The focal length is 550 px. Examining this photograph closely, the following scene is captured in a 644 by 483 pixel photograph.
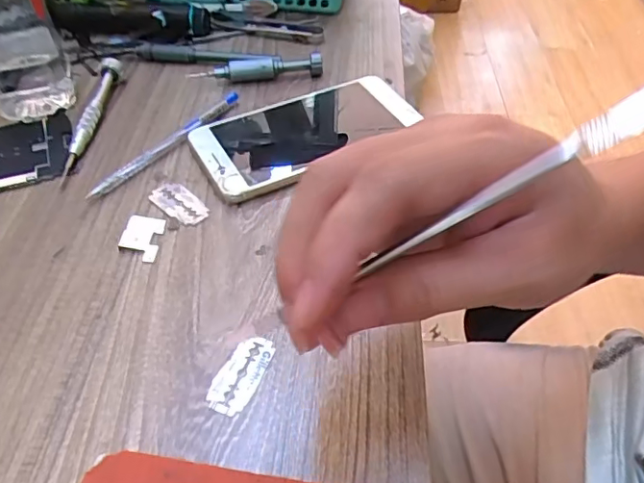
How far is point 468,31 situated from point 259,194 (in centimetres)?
185.4

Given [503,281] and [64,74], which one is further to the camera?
[64,74]

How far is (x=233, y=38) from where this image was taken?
49.2 cm

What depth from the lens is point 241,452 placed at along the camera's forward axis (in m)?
0.243

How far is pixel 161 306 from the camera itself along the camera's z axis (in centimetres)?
29.5

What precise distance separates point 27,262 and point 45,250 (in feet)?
0.037

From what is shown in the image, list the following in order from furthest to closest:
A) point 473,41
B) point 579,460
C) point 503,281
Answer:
point 473,41 → point 579,460 → point 503,281

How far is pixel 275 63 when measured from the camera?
1.426 ft

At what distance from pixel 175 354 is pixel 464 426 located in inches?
8.83

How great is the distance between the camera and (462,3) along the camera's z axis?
2030mm

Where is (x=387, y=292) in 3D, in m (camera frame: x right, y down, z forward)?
(0.023, 0.017, 0.190)

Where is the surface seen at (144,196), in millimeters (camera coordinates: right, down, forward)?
(-113, -28, 351)

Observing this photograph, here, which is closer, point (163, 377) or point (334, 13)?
point (163, 377)

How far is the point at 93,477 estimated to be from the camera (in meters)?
0.196

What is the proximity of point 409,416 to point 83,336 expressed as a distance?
0.550 ft

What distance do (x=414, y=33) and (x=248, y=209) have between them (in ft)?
4.653

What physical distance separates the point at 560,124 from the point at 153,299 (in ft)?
5.132

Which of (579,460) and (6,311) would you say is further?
(579,460)

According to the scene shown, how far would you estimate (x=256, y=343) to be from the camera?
0.913ft

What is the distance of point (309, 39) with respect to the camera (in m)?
0.478

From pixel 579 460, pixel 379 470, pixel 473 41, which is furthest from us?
pixel 473 41

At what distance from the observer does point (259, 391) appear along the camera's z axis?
0.260 metres

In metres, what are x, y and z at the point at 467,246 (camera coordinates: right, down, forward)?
(0.051, 0.002, 0.194)
